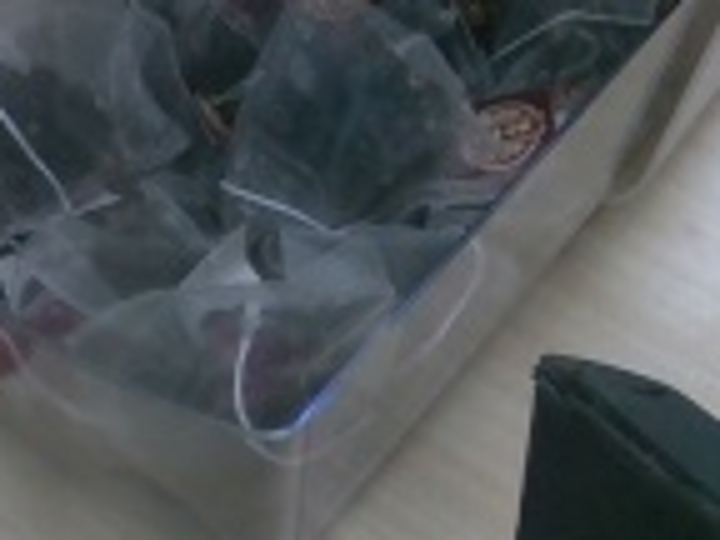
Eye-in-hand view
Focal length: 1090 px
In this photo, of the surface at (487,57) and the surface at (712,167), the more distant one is the surface at (712,167).
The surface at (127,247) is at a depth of 17.5 cm.
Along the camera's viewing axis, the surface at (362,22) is 21.3 cm out.
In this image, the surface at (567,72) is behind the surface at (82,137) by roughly 3.1 cm.
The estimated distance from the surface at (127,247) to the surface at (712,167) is 17.5 cm.
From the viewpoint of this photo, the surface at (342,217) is 21.2 cm away.
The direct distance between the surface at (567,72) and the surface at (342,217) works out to 5.3 cm.
